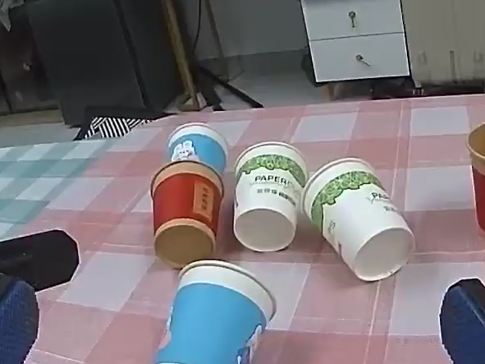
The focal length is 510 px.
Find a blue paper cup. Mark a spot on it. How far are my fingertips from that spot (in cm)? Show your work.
Where the fingertips would meet: at (239, 283), depth ~ 12.9 cm
Blue paper cup: at (222, 306), depth ~ 30.4 cm
Forward = object depth - fingertip depth = 30.4 - 12.9 = 17.5 cm
Right of the fingertips ~ -0.9 cm
Down from the fingertips ~ 6.4 cm
Distance = sqrt(forward**2 + right**2 + down**2) = sqrt(17.5**2 + (-0.9)**2 + 6.4**2) = 18.7 cm
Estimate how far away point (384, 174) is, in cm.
51.3
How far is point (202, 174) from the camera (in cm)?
48.0
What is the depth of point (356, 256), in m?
0.355
